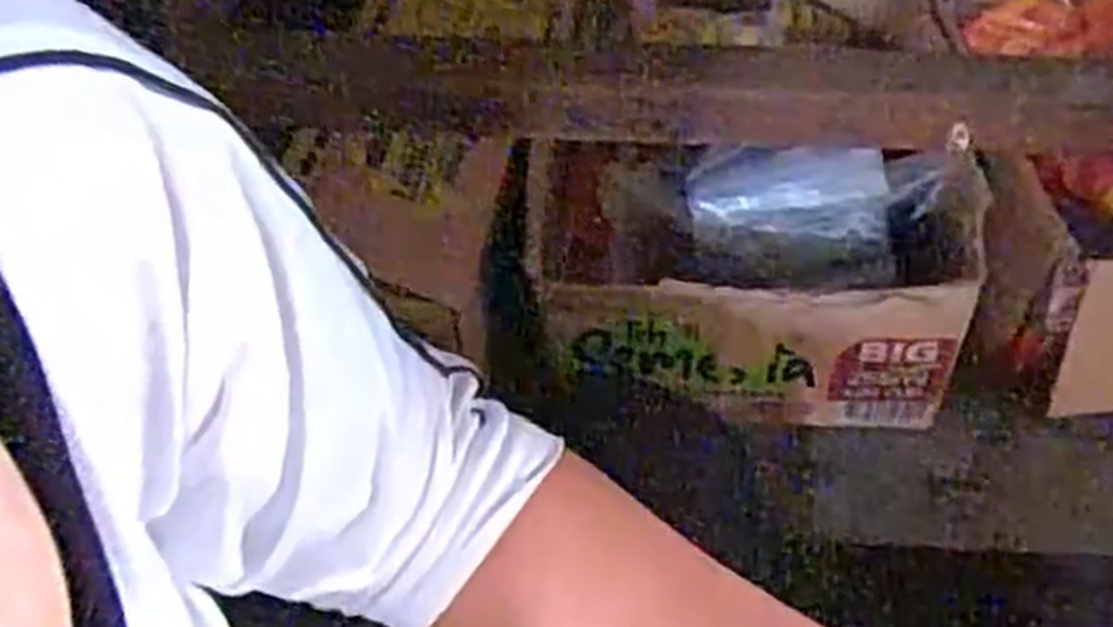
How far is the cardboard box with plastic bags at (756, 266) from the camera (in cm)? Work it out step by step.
Edges: (525, 263), (983, 272)
Actual size ≈ 28.1 cm
Apparent size = √((983 − 525)² + (272 − 263)²) = 458 px
Focal length ≈ 1140 px
Distance from the camera = focal length × actual size ÷ apparent size = 1140 × 28.1 ÷ 458 = 69.9 cm
